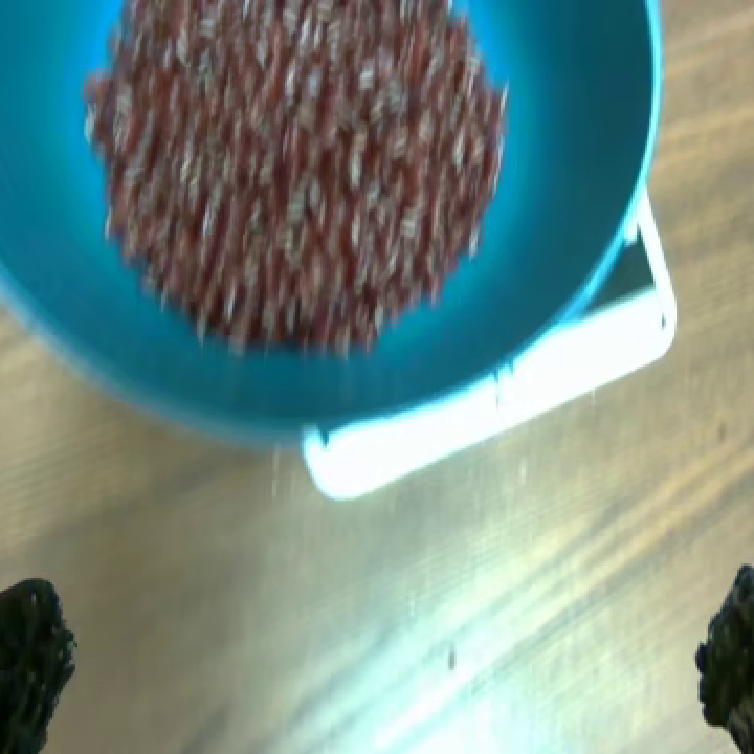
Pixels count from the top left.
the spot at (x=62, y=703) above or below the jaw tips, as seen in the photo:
below
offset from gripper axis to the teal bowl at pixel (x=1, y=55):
left: 9.8 centimeters, then up: 7.1 centimeters
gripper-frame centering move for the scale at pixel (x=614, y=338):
right: 8.2 centimeters, then down: 2.9 centimeters
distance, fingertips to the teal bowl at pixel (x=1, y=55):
16.5 centimeters
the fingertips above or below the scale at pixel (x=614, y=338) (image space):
below
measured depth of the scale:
26.0 centimeters
